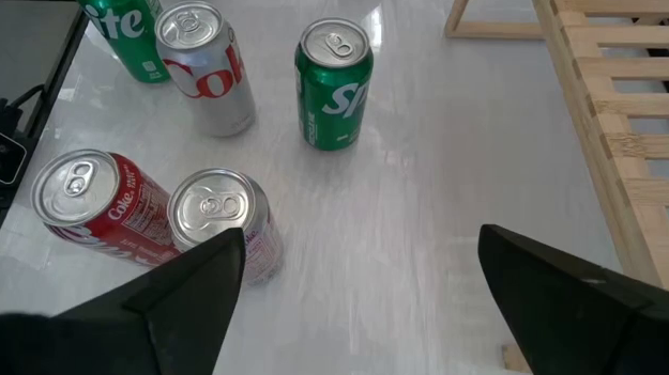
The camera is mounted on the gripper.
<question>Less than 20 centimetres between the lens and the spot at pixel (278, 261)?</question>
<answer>No</answer>
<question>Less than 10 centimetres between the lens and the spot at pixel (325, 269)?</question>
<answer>No</answer>
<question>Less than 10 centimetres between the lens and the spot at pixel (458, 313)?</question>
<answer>No</answer>
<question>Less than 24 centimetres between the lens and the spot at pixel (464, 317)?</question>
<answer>No</answer>
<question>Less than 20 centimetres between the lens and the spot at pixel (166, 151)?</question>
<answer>No</answer>
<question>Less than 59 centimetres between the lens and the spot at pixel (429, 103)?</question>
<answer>Yes</answer>
